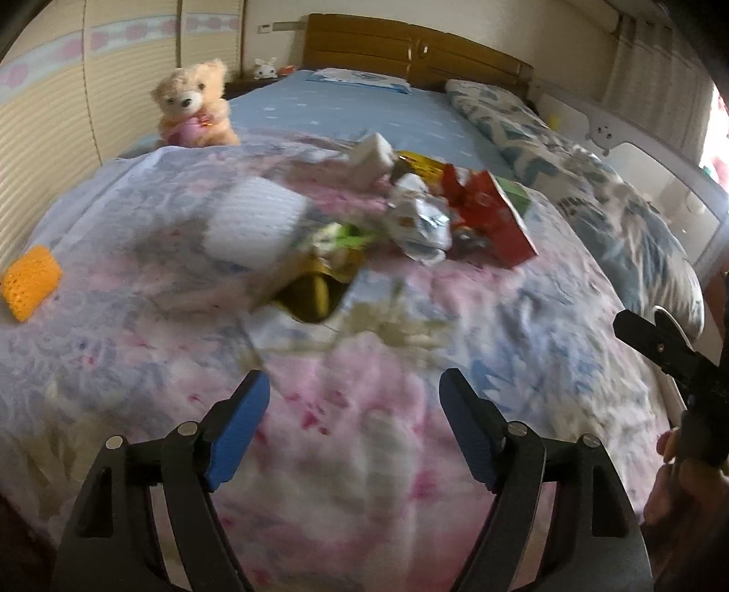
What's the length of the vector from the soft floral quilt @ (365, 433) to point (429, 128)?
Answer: roughly 102.9 centimetres
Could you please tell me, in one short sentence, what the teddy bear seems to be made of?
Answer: It seems to be made of soft, fluffy plush fabric.
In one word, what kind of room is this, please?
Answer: Bedroom
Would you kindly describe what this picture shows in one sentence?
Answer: Two dark gripper jaws reach over a floral bedspread scattered with crumpled wrappers, packets and mesh-like white and orange items, with a teddy bear and a wooden headboard further back.
